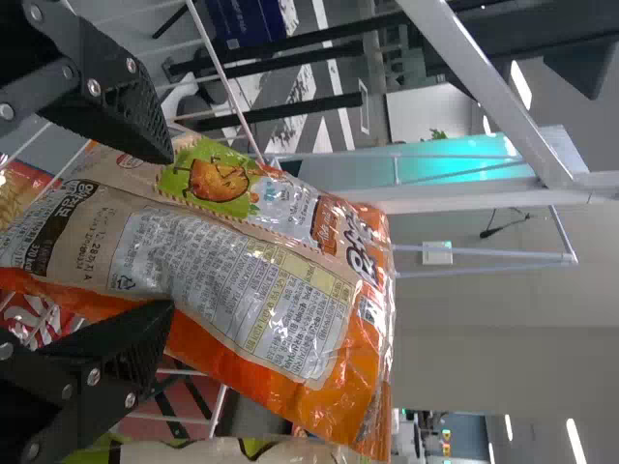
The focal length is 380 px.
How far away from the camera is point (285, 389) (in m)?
0.16

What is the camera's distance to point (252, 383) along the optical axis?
0.16m

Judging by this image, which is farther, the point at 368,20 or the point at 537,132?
the point at 368,20

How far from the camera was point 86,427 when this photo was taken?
0.10 m

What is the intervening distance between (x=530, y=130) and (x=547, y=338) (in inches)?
51.14

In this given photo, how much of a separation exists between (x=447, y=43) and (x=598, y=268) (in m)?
1.44

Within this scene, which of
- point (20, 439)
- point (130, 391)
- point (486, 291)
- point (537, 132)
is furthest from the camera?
point (486, 291)

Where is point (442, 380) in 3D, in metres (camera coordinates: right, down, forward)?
(0.533, 0.627, 1.572)

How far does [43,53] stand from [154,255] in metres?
0.09

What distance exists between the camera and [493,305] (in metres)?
1.32

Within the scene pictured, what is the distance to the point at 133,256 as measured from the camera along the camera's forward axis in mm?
162

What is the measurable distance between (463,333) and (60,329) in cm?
132.3

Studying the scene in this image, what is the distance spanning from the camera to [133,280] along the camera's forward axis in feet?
0.52

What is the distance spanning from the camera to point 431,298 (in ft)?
4.63

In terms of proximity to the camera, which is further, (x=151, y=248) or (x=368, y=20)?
(x=368, y=20)

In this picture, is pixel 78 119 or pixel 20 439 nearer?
pixel 20 439

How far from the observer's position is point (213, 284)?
6.38 inches

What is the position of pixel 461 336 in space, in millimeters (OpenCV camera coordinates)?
(524, 381, 1344)

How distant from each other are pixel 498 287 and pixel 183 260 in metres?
1.40

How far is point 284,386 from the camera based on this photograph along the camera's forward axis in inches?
6.24

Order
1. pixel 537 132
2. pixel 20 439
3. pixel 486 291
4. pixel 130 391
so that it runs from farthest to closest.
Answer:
pixel 486 291, pixel 537 132, pixel 130 391, pixel 20 439

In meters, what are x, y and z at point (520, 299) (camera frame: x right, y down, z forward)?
(0.711, 0.240, 1.302)

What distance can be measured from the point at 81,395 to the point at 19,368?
0.02 m
